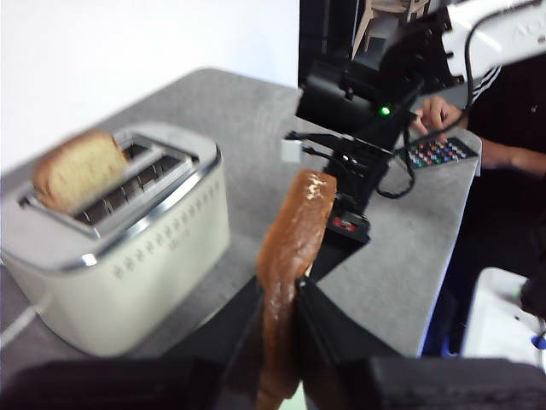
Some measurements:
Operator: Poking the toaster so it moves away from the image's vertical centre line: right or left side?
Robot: right
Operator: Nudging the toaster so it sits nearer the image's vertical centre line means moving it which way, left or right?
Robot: right
